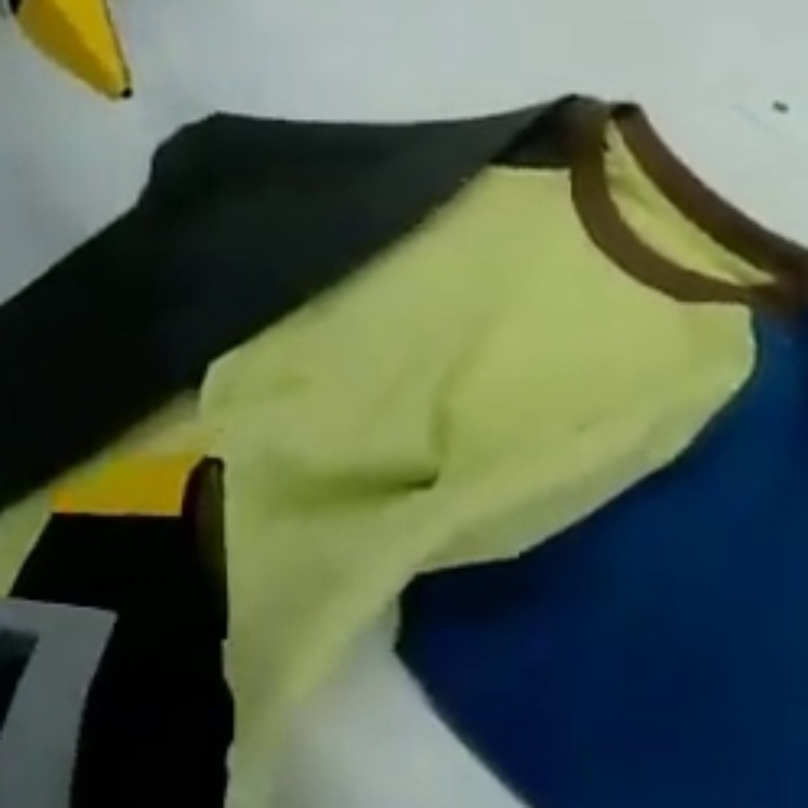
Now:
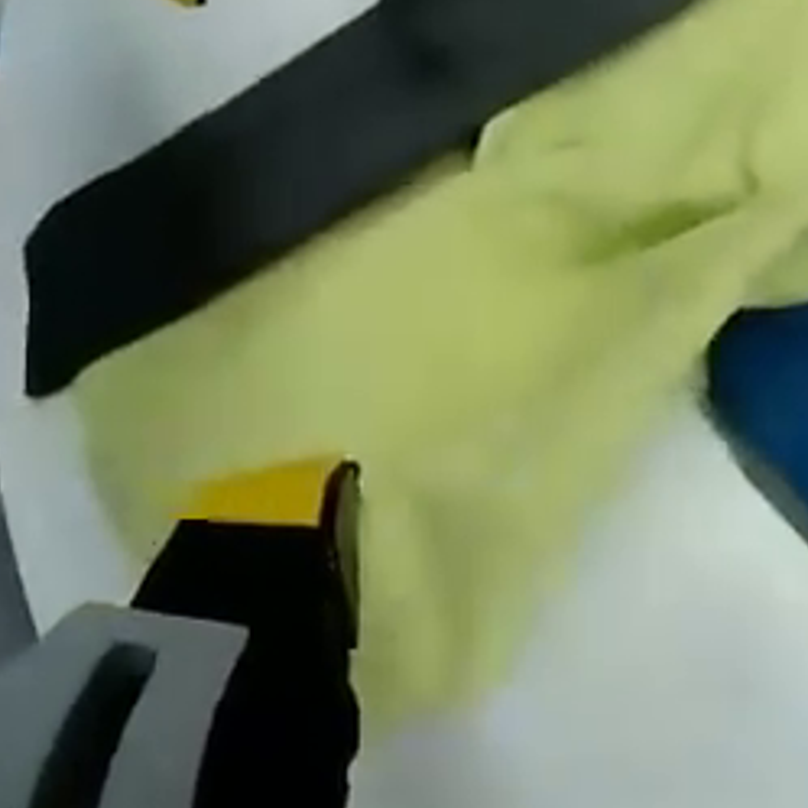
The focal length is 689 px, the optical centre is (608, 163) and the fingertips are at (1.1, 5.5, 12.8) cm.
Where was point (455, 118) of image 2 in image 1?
[188, 354]
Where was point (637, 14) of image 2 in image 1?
[372, 233]
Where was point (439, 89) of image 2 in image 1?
[180, 314]
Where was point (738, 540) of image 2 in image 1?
[435, 794]
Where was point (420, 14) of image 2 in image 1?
[173, 223]
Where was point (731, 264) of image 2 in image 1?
[404, 540]
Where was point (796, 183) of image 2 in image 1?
[495, 439]
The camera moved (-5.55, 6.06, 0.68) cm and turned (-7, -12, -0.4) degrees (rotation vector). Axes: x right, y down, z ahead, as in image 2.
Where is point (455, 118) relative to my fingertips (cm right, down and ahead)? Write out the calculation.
In image 1: (188, 354)
Lens distortion: too large to triangulate
Depth by eye ≈ 25.4 cm
Right of the camera = (x - centre x) * depth / focal length = (455 - 608) * 25.4 / 689 = -5.6 cm
Down from the camera = (y - centre y) * depth / focal length = (118 - 163) * 25.4 / 689 = -1.7 cm
Offset = (right, down, depth) - fingertips = (-5.6, -1.7, 25.4) - (1.1, 5.5, 12.8) = (-6.7, -7.2, 12.6) cm
Between the fingers? no
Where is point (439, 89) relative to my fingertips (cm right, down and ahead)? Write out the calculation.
In image 1: (180, 314)
Lens distortion: too large to triangulate
Depth by eye ≈ 26.8 cm
Right of the camera ≈ -6.7 cm
Down from the camera ≈ -3.0 cm
Offset = (right, down, depth) - fingertips = (-6.7, -3.0, 26.8) - (1.1, 5.5, 12.8) = (-7.8, -8.5, 14.0) cm
Between the fingers? no
